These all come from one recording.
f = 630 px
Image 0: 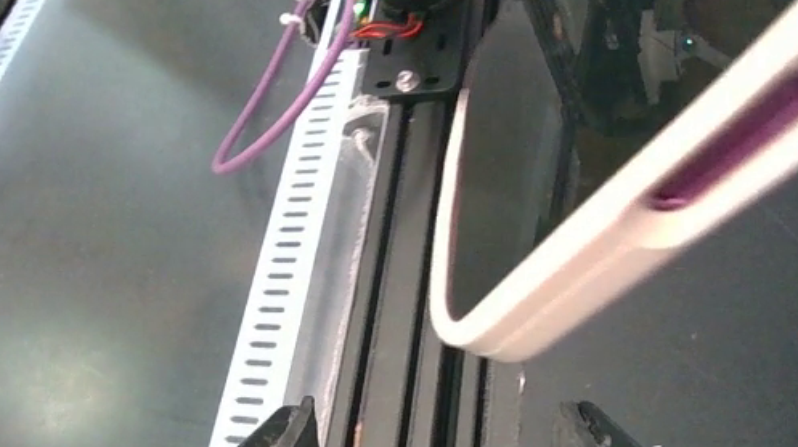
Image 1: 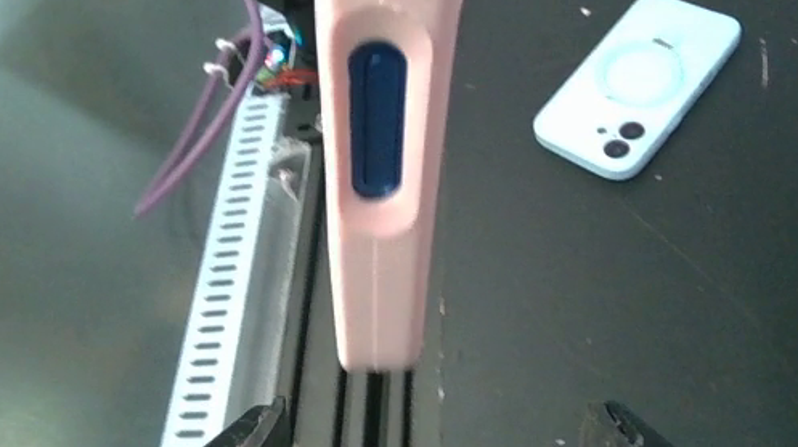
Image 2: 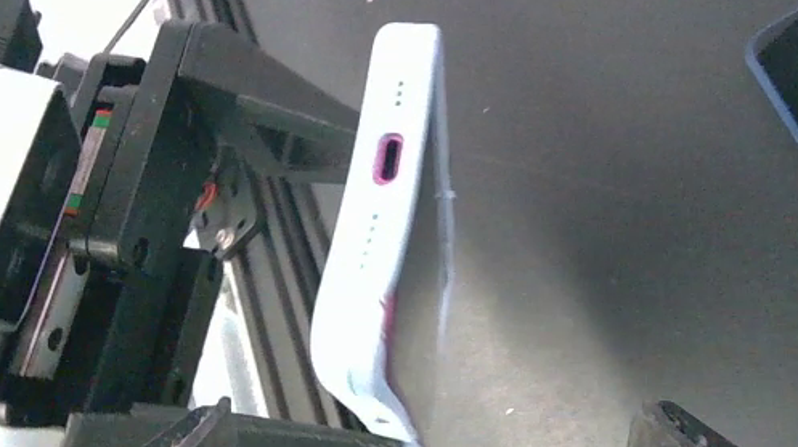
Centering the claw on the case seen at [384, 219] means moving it 0.9 cm to the left and 2.6 cm up.
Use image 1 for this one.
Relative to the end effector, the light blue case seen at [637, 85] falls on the right.
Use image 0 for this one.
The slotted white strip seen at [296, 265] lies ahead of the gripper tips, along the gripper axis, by 26.8 cm.
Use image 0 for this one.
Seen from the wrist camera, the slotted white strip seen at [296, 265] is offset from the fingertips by 8.4 cm to the left.
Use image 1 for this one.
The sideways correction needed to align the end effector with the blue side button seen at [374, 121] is 0.7 cm to the left.
